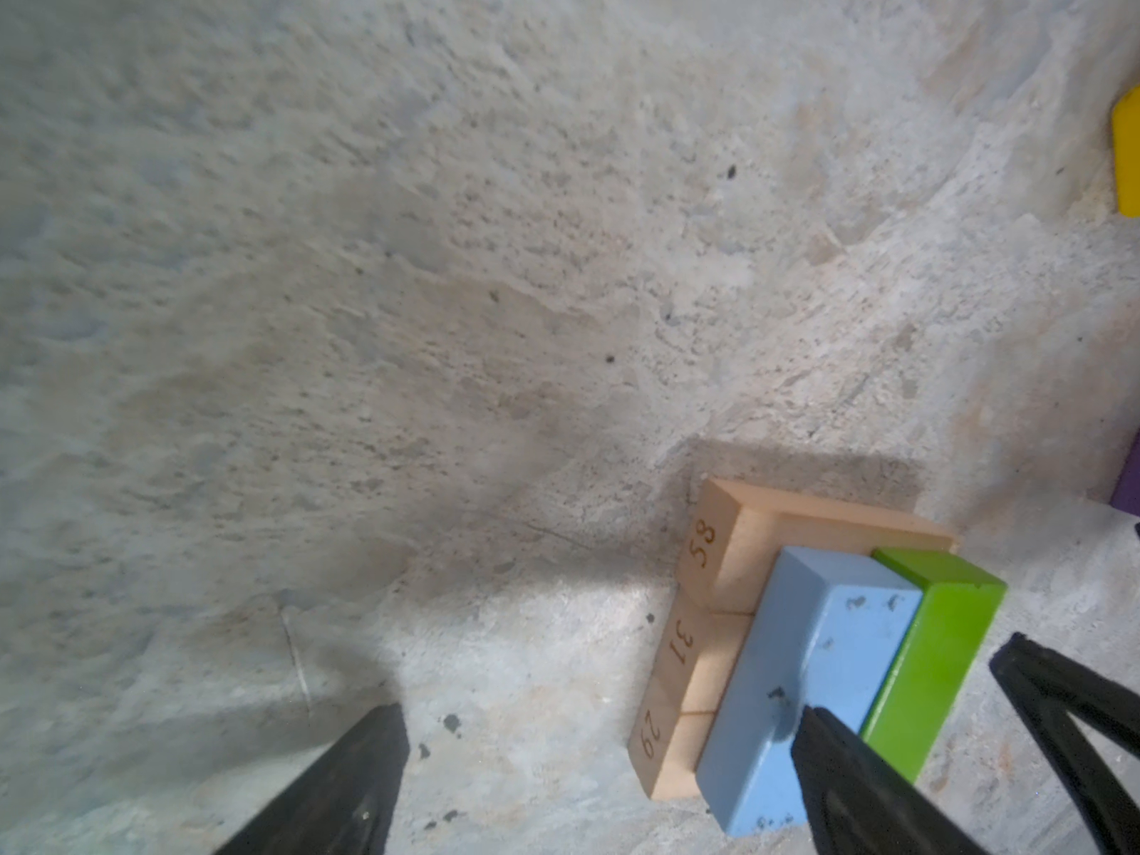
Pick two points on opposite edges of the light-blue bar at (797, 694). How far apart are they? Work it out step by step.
True size ~ 3.2 cm
Opposite edges: (735, 666), (862, 725)
Size in pixels = sqrt((862 - 735)**2 + (725 - 666)**2) = 140 px
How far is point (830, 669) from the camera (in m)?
0.098
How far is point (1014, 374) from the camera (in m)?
0.136
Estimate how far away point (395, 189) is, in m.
0.073
